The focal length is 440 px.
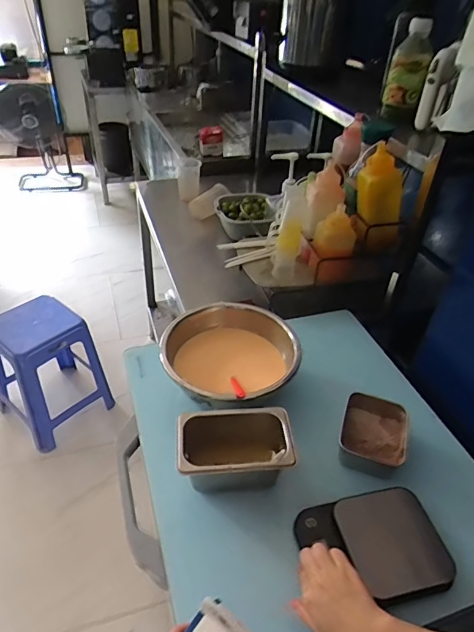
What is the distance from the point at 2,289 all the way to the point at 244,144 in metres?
1.450

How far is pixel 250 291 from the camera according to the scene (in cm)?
119.6

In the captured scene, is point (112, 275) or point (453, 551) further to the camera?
point (112, 275)

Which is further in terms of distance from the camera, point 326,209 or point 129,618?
point 129,618

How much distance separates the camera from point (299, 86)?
134.2cm

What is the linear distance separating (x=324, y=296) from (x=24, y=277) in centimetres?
186.7

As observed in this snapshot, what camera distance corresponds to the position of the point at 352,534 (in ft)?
3.257

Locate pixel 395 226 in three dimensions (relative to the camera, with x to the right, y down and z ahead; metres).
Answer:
(0.357, -0.201, 0.998)

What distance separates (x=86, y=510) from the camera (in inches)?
55.12

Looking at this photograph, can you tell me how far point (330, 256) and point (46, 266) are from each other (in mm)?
1867

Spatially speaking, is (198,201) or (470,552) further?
(198,201)

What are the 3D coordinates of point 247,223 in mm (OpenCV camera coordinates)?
(31, -264, 1260)

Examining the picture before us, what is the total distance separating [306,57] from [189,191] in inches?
22.72

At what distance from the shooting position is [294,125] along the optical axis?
6.314 ft

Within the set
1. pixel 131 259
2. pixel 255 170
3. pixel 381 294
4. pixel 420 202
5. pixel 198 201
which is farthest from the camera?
pixel 131 259

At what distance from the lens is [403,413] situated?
0.776m

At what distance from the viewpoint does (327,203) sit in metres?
1.024

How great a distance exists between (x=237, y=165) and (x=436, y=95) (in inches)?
39.36

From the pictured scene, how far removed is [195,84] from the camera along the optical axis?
8.622ft

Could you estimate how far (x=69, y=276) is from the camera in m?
2.319

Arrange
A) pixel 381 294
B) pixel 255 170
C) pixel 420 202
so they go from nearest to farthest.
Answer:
1. pixel 420 202
2. pixel 381 294
3. pixel 255 170

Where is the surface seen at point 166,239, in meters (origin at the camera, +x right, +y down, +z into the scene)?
(-0.274, -0.300, 1.728)

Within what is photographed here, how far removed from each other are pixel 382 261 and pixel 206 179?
1190 millimetres
